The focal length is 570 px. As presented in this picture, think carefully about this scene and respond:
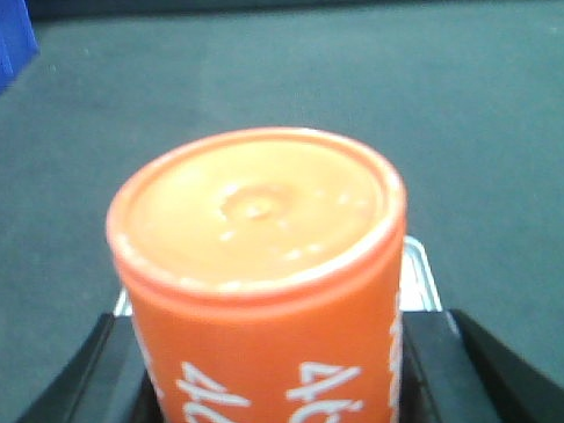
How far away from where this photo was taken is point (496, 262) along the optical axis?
0.46 m

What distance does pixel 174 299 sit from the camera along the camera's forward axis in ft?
0.23

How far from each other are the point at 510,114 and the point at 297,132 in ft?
2.02

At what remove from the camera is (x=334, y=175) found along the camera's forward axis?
0.294 ft

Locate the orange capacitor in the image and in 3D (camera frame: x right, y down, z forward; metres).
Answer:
(264, 319), at (-0.002, 0.013, 0.070)

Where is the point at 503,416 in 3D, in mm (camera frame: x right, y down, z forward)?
(30, 28, 80)

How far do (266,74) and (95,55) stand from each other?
27.8cm

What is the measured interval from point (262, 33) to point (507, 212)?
53.8 cm

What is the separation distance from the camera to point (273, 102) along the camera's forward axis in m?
0.71

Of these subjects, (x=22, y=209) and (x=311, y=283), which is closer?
(x=311, y=283)

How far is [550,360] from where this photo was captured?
380 mm

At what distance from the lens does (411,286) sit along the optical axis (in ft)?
1.43

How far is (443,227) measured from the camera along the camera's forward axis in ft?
1.63

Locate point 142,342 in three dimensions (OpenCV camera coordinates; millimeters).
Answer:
(-20, 19, 84)

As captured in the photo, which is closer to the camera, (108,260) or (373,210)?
(373,210)

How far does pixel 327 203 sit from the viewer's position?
8.4 centimetres

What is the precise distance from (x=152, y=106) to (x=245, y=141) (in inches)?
25.39
